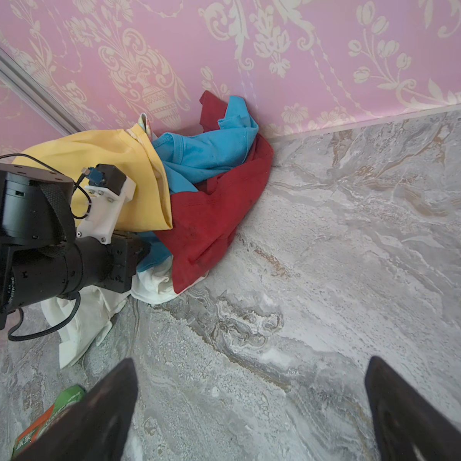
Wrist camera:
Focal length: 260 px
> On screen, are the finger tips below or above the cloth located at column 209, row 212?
Below
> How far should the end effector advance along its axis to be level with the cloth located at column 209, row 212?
~28.1 centimeters
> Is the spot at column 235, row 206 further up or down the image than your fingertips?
Up
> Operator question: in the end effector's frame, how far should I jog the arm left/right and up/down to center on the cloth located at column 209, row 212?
Left: 5.2 centimeters, then down: 6.6 centimeters
